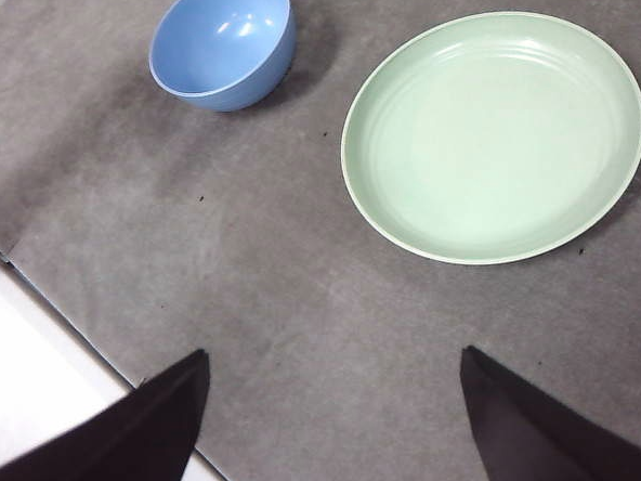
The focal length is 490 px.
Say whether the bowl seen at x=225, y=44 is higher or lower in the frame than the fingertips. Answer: Higher
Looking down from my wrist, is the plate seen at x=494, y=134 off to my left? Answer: No
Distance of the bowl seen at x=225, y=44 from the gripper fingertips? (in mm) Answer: 439 millimeters
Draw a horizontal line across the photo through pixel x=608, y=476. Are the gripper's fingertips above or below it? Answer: Above
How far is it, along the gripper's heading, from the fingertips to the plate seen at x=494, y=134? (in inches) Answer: 10.3 inches
